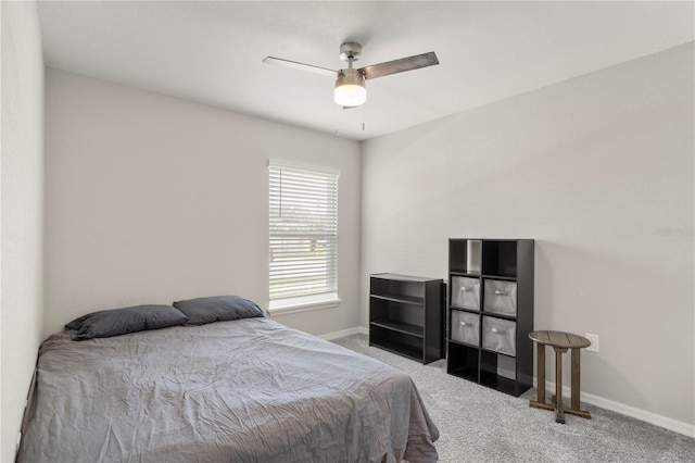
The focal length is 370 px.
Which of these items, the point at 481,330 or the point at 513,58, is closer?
the point at 513,58

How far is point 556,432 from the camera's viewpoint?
2.49 metres

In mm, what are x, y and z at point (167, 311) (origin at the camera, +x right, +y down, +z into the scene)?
(-1483, 659, 3045)

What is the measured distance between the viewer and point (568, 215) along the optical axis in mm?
3090

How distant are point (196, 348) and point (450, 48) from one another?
105 inches

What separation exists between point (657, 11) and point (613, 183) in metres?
1.17

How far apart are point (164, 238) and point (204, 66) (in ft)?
5.14

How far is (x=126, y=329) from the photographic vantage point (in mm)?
2781

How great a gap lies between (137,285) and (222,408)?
2109mm

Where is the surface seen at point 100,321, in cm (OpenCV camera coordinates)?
(-184, 67, 275)

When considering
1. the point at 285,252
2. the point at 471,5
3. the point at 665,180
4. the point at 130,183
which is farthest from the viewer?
the point at 285,252

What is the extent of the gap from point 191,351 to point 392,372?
1.31m

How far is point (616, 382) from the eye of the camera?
2.81 meters

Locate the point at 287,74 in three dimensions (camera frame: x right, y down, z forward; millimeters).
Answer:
(-483, -1257, 2955)

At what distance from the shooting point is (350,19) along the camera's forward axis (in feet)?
7.25

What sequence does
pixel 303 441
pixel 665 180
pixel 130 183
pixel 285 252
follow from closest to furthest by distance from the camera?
pixel 303 441 < pixel 665 180 < pixel 130 183 < pixel 285 252

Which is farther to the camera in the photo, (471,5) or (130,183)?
(130,183)

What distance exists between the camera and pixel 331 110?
12.4 feet

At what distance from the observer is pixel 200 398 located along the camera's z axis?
1.70 m

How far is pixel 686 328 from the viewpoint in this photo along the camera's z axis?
8.25 feet

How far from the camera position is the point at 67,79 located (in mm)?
2941

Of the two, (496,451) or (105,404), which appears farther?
(496,451)

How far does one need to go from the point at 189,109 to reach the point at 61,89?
3.23ft
